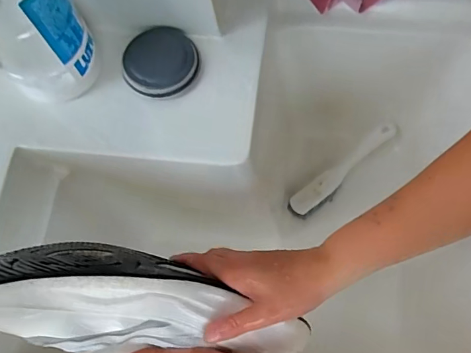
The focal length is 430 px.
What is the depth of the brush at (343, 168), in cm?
67.7
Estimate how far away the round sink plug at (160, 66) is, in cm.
45.9
